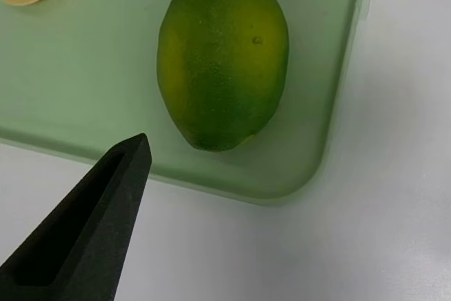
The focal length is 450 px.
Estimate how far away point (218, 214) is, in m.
0.26
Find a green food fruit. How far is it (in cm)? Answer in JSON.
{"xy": [223, 45], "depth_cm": 18.9}
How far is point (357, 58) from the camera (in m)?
0.24
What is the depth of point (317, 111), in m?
0.25
